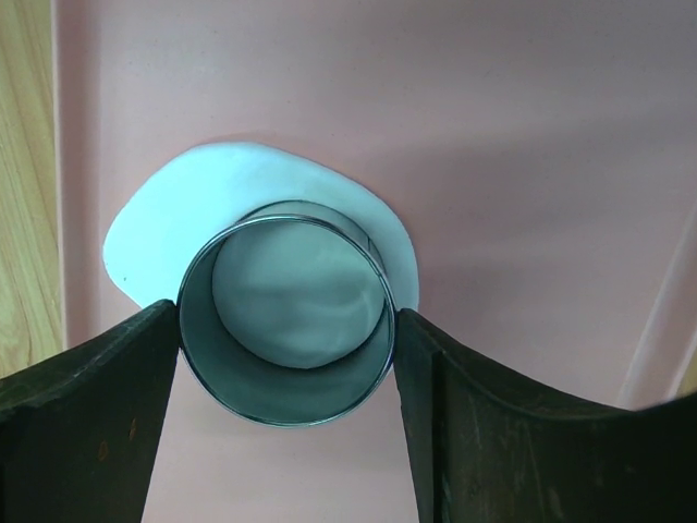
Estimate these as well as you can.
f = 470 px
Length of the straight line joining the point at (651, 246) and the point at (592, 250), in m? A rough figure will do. roughly 0.02 meters
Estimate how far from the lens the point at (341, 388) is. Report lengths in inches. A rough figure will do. Close to 7 inches.
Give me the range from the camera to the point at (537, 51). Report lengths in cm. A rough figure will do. The depth is 15 centimeters.
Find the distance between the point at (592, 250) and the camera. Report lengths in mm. The point at (592, 250) sits about 168 millimeters away.
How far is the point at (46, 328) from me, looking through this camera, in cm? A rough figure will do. Looks like 18 centimeters.
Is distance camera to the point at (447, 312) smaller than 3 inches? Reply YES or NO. NO
